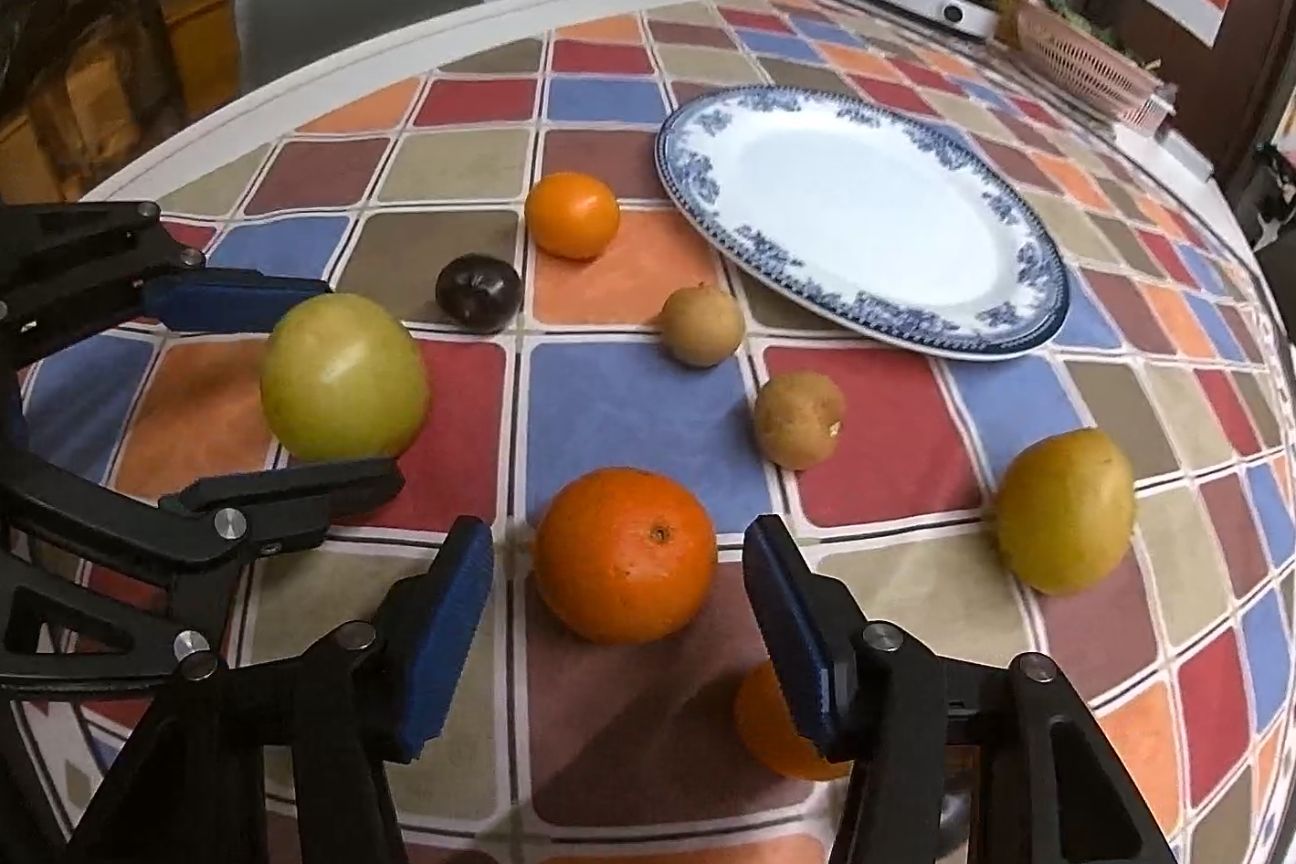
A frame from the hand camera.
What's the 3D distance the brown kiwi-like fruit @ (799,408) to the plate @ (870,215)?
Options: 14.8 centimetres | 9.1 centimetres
14.8 centimetres
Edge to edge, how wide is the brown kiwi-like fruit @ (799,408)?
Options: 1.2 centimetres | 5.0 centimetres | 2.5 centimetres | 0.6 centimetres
2.5 centimetres
